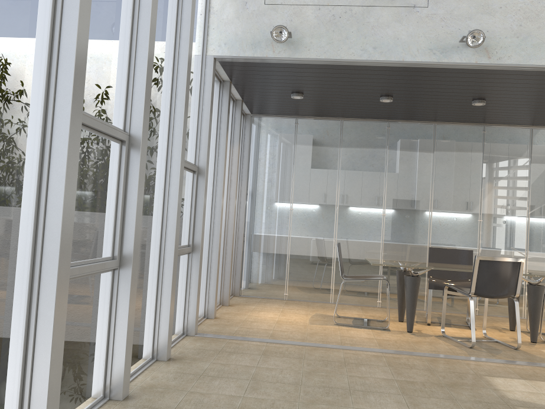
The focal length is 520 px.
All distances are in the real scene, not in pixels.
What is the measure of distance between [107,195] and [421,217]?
5.48 metres

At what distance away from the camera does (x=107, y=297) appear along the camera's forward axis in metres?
3.12

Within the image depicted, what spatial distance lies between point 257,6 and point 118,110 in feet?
8.12

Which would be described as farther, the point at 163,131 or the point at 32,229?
the point at 163,131

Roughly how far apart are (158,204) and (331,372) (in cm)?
185

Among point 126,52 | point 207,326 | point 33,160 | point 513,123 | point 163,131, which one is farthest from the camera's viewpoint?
point 513,123

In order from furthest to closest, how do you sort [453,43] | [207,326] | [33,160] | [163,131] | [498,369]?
1. [207,326]
2. [453,43]
3. [498,369]
4. [163,131]
5. [33,160]

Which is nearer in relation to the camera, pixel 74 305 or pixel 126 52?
pixel 74 305

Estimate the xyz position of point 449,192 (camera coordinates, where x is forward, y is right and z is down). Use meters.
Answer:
(7.50, 2.52, -0.17)

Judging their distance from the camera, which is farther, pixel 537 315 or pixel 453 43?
pixel 537 315

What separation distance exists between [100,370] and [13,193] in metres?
1.41

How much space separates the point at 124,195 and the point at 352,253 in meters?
4.92

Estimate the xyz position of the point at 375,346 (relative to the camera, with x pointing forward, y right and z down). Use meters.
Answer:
(5.06, 0.98, 1.36)

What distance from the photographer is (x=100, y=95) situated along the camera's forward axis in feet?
9.31

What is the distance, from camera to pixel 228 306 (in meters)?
6.81

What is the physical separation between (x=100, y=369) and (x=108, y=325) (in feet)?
0.84

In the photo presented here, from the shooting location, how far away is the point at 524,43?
15.7ft

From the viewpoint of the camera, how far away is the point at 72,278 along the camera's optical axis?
2641 mm

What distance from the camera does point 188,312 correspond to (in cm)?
497

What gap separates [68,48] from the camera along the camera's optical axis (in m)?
2.30

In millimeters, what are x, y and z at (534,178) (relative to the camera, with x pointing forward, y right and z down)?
(7419, 3679, -367)

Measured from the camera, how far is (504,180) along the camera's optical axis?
7.43 metres

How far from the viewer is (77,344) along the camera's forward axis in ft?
9.04
